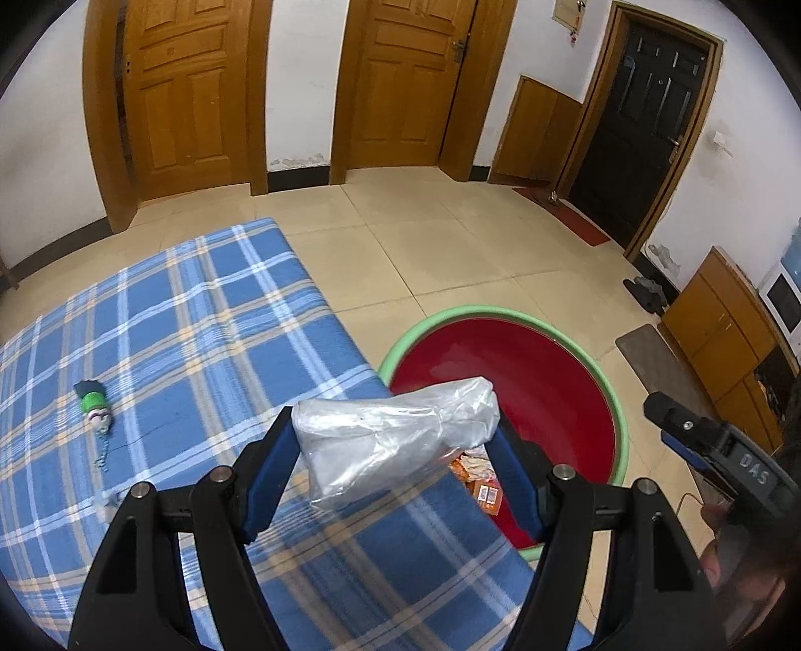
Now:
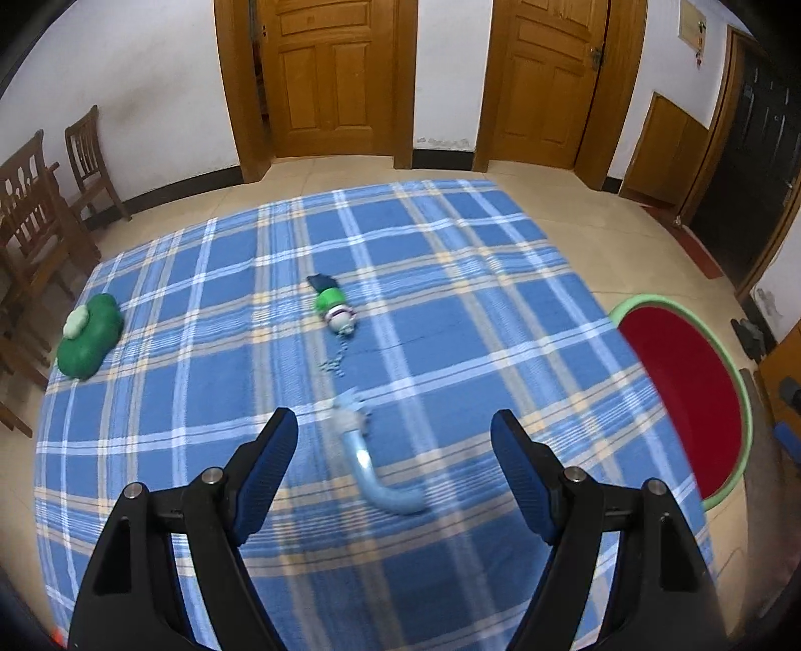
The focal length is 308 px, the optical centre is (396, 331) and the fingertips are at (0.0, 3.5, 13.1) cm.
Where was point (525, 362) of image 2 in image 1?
[242, 443]
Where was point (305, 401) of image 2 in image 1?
[89, 495]
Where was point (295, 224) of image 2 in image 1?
[87, 317]
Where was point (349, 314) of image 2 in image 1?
[100, 417]
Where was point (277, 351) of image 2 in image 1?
[71, 452]
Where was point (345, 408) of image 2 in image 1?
[97, 504]
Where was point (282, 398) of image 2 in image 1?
[78, 493]
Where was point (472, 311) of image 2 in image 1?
[197, 393]
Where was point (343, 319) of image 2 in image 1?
[97, 422]
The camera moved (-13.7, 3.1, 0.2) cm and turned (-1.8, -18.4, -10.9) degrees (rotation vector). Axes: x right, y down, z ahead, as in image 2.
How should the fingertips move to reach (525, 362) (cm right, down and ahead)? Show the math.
Same point in image 1: (242, 443)
Lens distortion: too large to triangulate
Depth by eye ≈ 19.3 cm
Right of the camera ≈ 8.6 cm
Down from the camera ≈ 2.1 cm
Offset = (right, down, depth) − fingertips = (8.6, 2.1, 19.3) − (0.0, 3.5, 13.1) = (8.6, -1.4, 6.2) cm
Between the fingers? no
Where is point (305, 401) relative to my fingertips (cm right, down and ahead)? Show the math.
Same point in image 1: (89, 495)
Lens distortion: too large to triangulate
Depth by eye ≈ 17.6 cm
Right of the camera ≈ -5.5 cm
Down from the camera ≈ 4.2 cm
Offset = (right, down, depth) − fingertips = (-5.5, 4.2, 17.6) − (0.0, 3.5, 13.1) = (-5.5, 0.7, 4.5) cm
Between the fingers? no
